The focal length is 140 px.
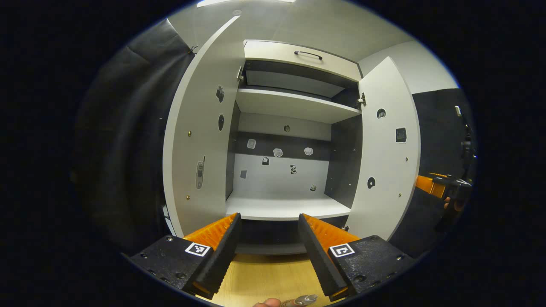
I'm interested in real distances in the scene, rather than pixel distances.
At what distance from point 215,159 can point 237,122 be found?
369mm

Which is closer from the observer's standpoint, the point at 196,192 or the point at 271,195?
the point at 196,192

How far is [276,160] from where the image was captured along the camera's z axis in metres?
0.662

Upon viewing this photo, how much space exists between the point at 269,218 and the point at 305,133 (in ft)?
1.584

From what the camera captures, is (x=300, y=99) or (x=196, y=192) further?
(x=300, y=99)

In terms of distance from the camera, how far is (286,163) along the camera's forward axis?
2.183 ft

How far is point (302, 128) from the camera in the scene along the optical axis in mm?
659

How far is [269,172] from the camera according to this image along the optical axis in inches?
26.15

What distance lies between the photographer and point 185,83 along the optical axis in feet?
0.372

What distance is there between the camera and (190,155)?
156mm

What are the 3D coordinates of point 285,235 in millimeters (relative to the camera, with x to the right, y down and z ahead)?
(52, 382, 481)

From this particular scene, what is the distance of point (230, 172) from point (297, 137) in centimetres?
36.8

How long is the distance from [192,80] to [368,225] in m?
0.531

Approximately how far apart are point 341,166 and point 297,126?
30.3cm

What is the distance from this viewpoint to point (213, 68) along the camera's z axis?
16.3 cm

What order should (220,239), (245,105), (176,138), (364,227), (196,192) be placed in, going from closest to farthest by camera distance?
1. (220,239)
2. (176,138)
3. (196,192)
4. (364,227)
5. (245,105)

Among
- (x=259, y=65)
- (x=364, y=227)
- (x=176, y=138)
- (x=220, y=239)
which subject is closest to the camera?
(x=220, y=239)

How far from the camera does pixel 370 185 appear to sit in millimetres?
336

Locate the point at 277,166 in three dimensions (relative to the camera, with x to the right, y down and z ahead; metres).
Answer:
(0.026, 0.063, 0.665)

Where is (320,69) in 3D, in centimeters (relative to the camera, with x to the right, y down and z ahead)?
(18.1, -37.1, 39.6)

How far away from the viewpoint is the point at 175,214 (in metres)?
0.116

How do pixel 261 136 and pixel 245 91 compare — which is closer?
pixel 245 91

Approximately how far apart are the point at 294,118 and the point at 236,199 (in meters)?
0.505
